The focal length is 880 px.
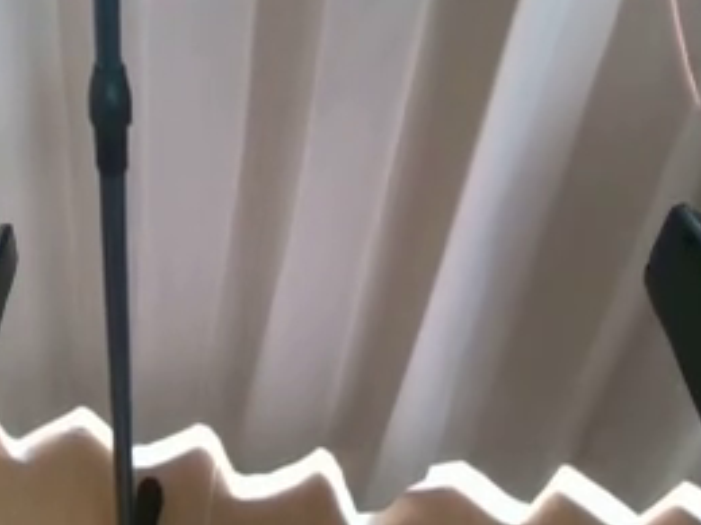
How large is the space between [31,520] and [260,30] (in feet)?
2.752

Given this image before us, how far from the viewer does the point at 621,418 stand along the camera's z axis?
135.0cm

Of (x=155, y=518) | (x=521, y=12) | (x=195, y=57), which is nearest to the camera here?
(x=521, y=12)

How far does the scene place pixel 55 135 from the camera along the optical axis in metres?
1.039

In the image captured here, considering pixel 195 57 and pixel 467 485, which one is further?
pixel 467 485

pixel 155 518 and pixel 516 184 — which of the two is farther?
pixel 155 518

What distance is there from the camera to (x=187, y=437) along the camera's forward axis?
140.9 cm

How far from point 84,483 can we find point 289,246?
0.587m

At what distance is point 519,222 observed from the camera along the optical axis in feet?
3.572

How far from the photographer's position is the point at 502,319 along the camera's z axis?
1210 millimetres

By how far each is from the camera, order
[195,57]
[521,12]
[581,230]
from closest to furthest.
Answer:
1. [521,12]
2. [195,57]
3. [581,230]

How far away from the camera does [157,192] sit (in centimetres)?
105.6

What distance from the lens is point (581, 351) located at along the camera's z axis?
1.201 meters

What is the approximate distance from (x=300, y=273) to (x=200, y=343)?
0.780 feet

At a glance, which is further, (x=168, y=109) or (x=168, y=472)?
(x=168, y=472)

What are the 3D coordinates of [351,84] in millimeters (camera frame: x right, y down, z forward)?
(-1, -189, 940)

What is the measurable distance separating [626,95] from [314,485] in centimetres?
78.4

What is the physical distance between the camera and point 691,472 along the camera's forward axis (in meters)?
1.461

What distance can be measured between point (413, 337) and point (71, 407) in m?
0.633

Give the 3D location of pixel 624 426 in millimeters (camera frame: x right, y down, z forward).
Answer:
(406, 247, 1356)

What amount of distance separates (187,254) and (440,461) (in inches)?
22.32

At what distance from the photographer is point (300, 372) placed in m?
1.237

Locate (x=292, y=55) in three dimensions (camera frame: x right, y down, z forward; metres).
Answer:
(-0.063, -0.218, 0.924)
